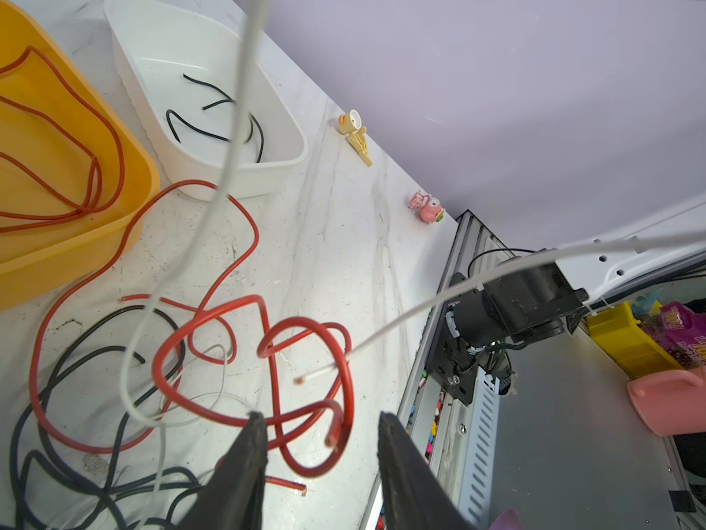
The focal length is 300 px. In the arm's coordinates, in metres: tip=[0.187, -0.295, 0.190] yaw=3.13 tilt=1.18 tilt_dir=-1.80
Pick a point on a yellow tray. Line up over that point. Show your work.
Yellow tray: pixel (3, 270)
Going straight down, the gripper lands at: (212, 478)
Offset right in the picture ≈ -0.142 m
Offset up in the picture ≈ 0.079 m
Picture right, in the arm's axes = (cos(yaw), sin(yaw)) = (cos(3.13), sin(3.13)) = (-1.000, 0.012)
Picture up, in the arm's axes = (-sin(yaw), cos(yaw)) = (-0.012, -1.000)
Move = offset right × picture right + offset up × picture up = -0.142 × (-1.000, 0.012) + 0.079 × (-0.012, -1.000) = (0.141, -0.081) m
New position = tip + move = (0.187, -0.295) + (0.141, -0.081) = (0.328, -0.376) m
Length of the move = √(0.141² + (-0.081)²) = 0.163 m
Lined up to begin with (within 0.02 m)? 0.163 ≥ 0.02, so no
